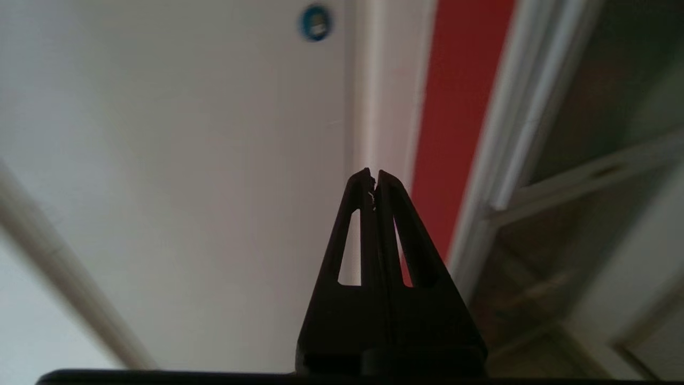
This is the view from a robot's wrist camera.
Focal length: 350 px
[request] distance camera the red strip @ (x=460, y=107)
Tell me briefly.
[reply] The camera is 21.4 in from the red strip @ (x=460, y=107).
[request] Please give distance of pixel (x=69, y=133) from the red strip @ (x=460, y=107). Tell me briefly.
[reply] roughly 21.5 in
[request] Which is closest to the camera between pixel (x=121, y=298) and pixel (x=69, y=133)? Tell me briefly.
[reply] It's pixel (x=69, y=133).
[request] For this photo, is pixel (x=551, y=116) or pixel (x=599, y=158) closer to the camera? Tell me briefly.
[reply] Pixel (x=551, y=116) is the nearer one.
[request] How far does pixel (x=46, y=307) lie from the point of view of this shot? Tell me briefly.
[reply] 21.3 in.
